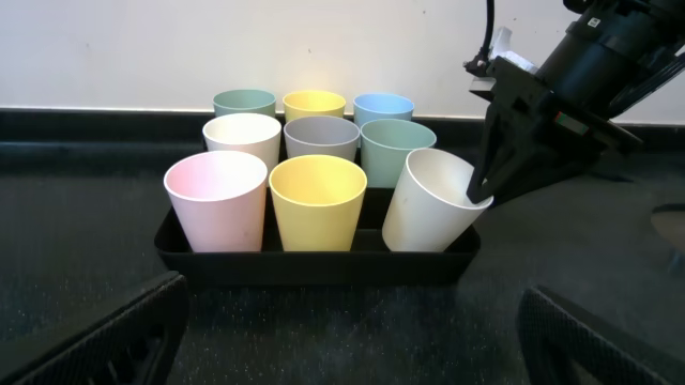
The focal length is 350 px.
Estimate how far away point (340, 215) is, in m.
0.25
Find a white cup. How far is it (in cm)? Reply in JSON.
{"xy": [429, 203], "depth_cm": 25.2}
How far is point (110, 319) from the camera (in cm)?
7.2
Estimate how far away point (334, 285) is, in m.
0.29
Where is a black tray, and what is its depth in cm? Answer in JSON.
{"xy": [320, 262], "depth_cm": 26.9}
